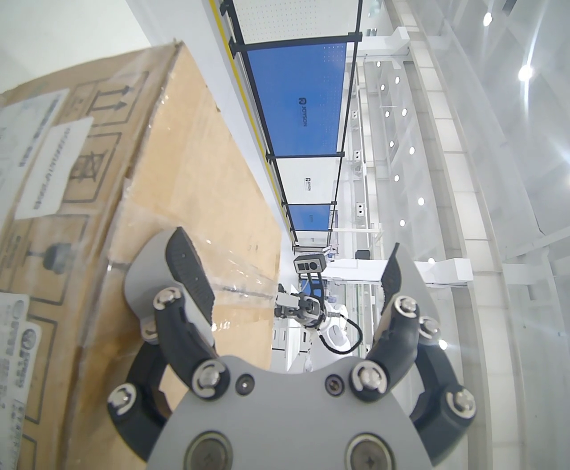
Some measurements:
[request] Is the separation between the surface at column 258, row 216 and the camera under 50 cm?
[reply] Yes
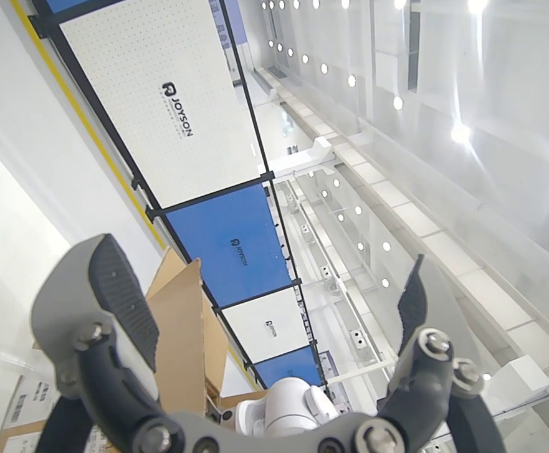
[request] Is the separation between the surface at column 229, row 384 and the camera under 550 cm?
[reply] Yes
